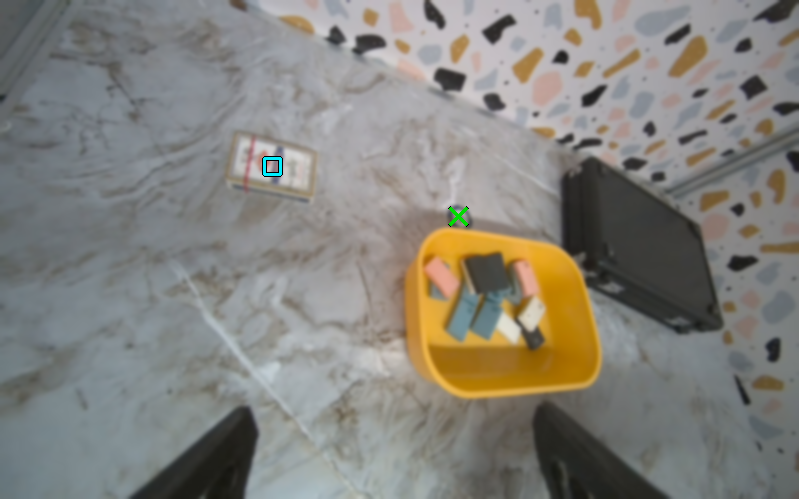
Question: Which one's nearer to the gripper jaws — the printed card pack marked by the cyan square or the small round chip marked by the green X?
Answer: The printed card pack.

